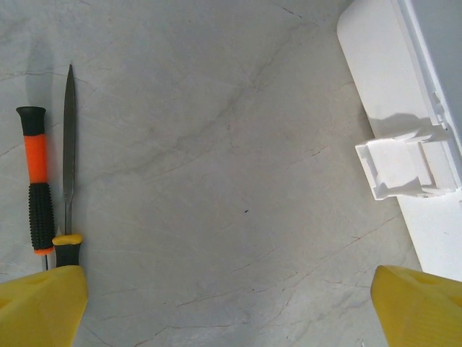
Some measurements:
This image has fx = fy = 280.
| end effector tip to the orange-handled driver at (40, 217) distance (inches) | 6 |
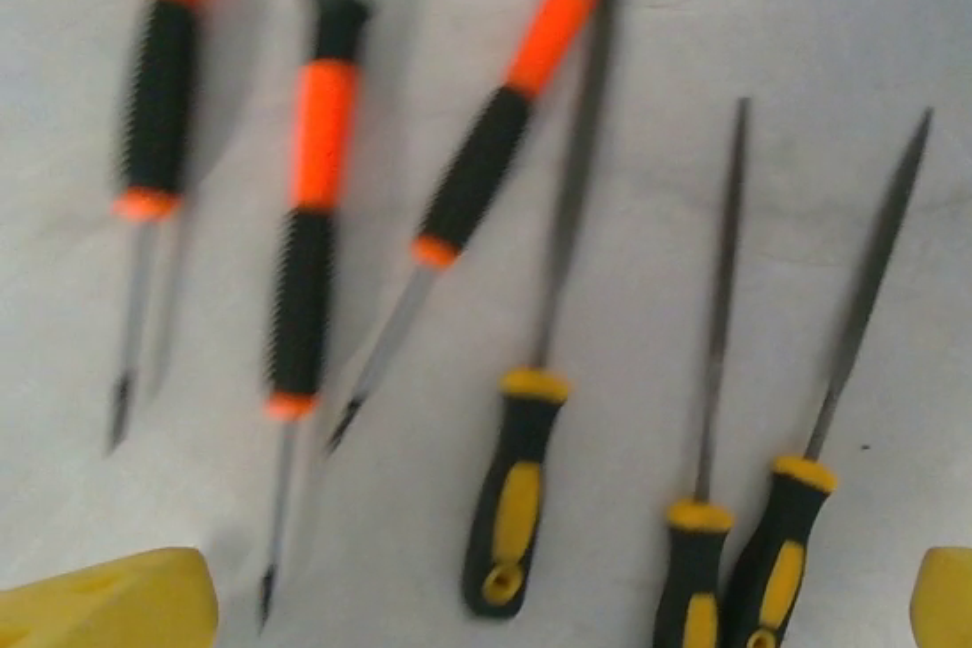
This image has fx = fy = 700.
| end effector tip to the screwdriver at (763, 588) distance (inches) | 4 |
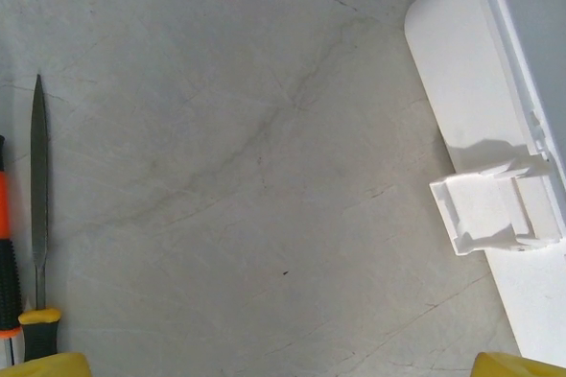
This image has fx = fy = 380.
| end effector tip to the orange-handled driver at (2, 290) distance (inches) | 6 |
